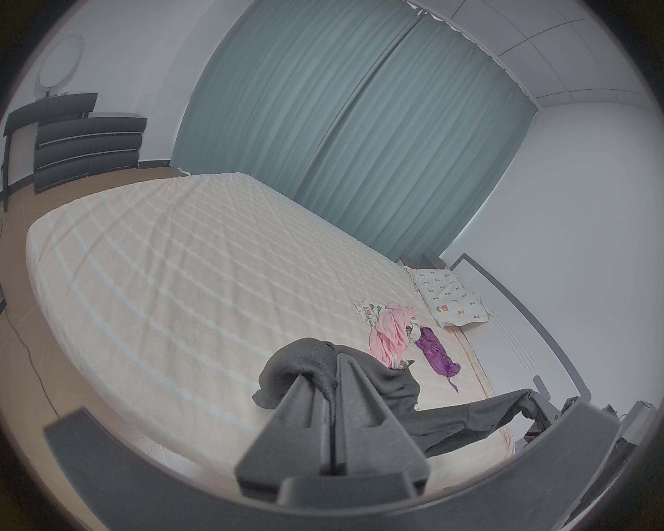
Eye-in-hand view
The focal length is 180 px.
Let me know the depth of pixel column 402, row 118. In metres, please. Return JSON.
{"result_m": 1.250}

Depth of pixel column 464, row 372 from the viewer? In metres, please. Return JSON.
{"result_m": 0.714}

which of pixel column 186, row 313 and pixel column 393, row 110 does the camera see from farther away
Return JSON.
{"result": "pixel column 393, row 110"}

